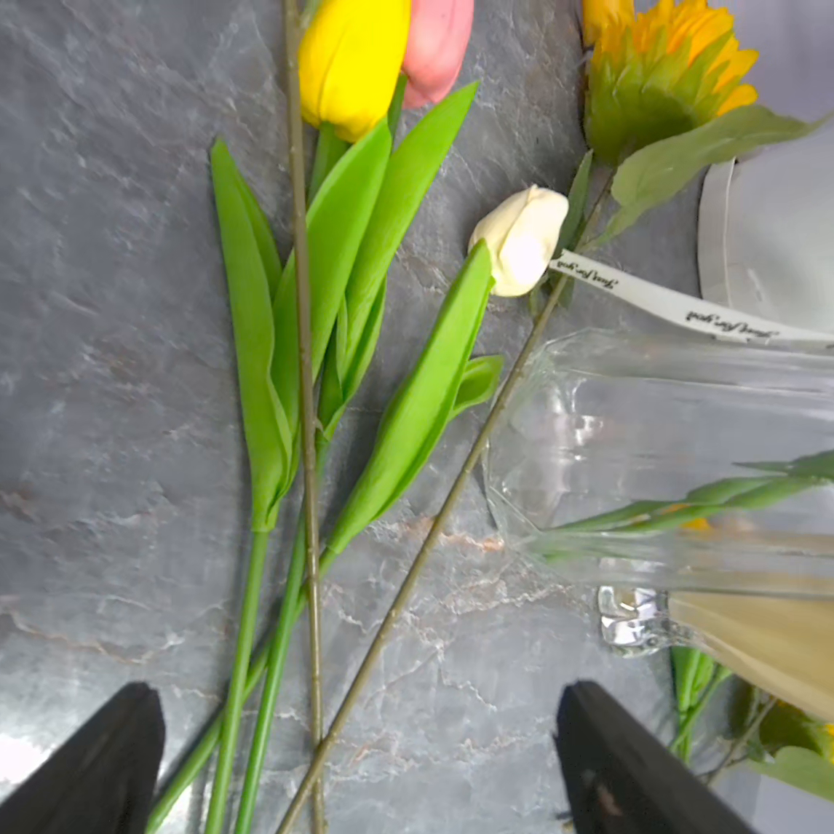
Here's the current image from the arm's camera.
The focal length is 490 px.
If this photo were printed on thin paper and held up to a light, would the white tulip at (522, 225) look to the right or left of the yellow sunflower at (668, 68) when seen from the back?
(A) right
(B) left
(A) right
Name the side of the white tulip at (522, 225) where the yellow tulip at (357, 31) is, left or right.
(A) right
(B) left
(B) left
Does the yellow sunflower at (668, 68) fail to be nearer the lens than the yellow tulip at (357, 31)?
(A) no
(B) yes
(B) yes
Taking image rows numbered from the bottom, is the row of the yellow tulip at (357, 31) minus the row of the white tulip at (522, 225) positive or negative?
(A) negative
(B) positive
(B) positive
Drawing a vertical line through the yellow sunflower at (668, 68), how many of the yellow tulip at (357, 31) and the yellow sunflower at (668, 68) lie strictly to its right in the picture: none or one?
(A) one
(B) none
(B) none
